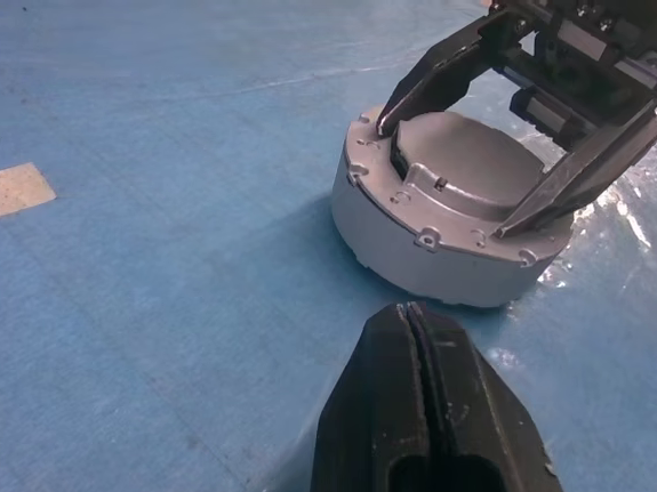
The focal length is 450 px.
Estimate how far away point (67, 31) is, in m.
0.246
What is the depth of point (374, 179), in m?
0.150
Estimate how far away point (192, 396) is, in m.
0.120
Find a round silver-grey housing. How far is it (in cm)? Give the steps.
Pixel: (423, 196)
Opposite edges: (336, 179), (569, 237)
Size in the image = √((569 - 336)² + (237 - 179)²) = 240 px
True size ≈ 8.4 cm
Distance from the camera = focal length × true size / size in the image = 450 × 8.4 / 240 = 15.8 cm
